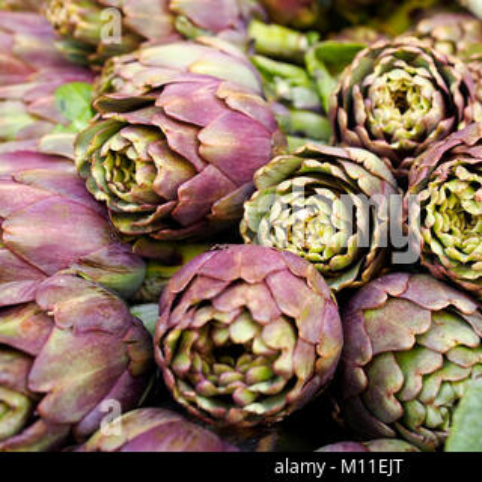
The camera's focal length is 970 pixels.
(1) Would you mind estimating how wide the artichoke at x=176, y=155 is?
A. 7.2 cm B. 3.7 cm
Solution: A.
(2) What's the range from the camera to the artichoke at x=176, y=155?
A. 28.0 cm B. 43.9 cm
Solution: B.
